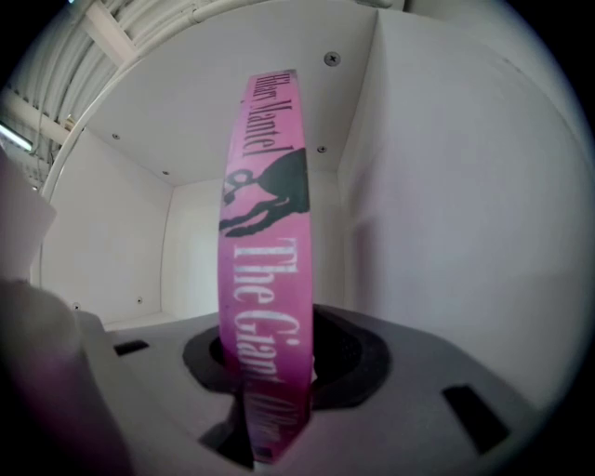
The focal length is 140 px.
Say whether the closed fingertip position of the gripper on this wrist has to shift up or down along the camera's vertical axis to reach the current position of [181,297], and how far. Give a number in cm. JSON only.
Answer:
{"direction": "down", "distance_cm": 6.7}

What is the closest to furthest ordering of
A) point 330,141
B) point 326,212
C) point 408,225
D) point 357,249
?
point 408,225 < point 357,249 < point 330,141 < point 326,212

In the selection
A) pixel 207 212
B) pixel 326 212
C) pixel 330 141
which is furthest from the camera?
pixel 207 212

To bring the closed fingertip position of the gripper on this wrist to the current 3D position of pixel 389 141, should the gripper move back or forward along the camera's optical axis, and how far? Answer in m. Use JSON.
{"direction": "back", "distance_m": 0.031}

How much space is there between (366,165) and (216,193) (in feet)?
0.86

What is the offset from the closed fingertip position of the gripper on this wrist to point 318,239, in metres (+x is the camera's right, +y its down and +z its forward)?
(0.044, -0.050, 0.112)

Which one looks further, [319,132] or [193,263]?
[193,263]

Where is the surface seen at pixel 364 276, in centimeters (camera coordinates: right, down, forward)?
(7.1, 4.0, 13.1)

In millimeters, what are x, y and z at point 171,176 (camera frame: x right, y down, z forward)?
(-267, -133, 231)

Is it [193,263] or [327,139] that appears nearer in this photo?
[327,139]

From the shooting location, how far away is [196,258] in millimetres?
235

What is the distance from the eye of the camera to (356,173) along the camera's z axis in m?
0.14

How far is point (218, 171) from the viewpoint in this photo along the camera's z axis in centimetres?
23.9

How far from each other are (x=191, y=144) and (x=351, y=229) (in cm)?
26.8

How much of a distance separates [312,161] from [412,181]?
0.19m

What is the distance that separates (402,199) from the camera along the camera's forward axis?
72mm

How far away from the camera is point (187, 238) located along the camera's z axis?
0.24m

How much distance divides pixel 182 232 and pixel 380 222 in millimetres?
335

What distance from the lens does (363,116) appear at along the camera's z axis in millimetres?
103

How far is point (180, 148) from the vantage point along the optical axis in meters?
0.17

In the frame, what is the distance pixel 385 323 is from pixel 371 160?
125 mm

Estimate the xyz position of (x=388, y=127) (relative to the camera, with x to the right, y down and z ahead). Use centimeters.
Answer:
(6.4, -7.6, 7.2)

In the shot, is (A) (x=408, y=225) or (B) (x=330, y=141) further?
(B) (x=330, y=141)

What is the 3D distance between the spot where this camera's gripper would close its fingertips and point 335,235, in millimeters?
141

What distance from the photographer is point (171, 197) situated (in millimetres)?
266

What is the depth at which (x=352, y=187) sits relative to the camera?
0.521ft

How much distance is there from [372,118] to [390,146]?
0.133 ft
